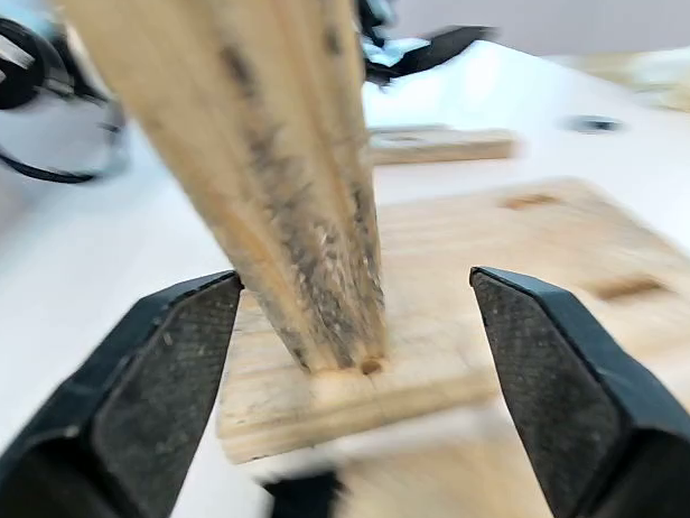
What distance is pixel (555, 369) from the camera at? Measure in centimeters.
6.1 centimeters

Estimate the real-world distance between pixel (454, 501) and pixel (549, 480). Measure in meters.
0.074 meters

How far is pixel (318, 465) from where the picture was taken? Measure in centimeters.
12.9 centimeters

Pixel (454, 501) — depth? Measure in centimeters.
12.1 centimeters

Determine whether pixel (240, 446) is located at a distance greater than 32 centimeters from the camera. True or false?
false

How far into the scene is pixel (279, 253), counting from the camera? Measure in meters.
0.089 meters

